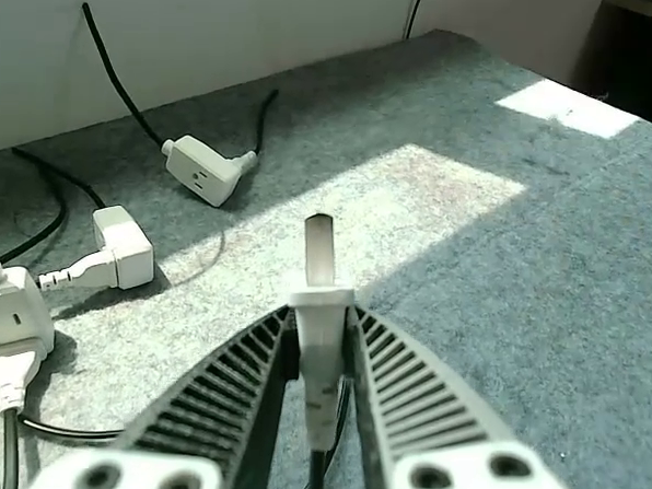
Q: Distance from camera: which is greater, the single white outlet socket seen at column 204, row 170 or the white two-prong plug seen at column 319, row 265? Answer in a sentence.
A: Of the single white outlet socket seen at column 204, row 170 and the white two-prong plug seen at column 319, row 265, the one with the larger depth is the single white outlet socket.
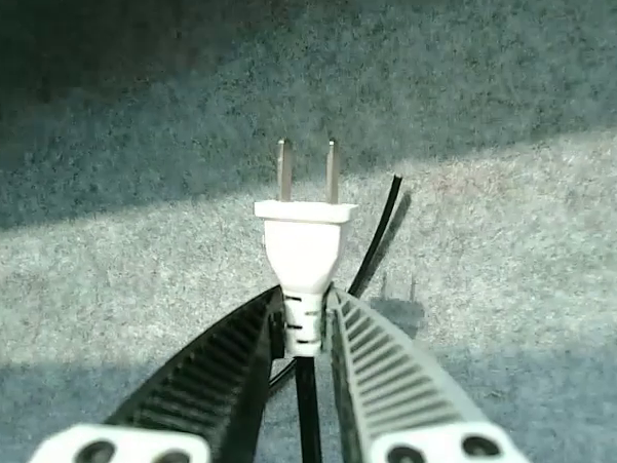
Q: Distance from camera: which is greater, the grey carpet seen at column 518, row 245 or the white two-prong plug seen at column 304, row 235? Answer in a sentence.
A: Of the grey carpet seen at column 518, row 245 and the white two-prong plug seen at column 304, row 235, the one with the larger depth is the grey carpet.
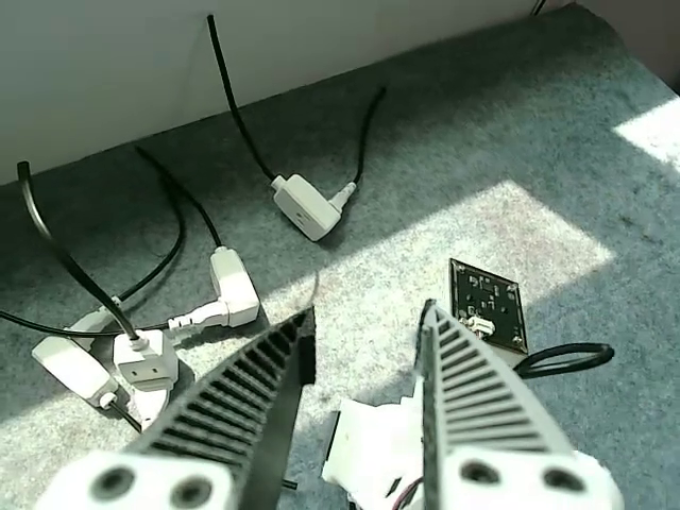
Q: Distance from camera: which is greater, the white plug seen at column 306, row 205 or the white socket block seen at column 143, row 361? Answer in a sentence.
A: Of the white plug seen at column 306, row 205 and the white socket block seen at column 143, row 361, the one with the larger depth is the white plug.
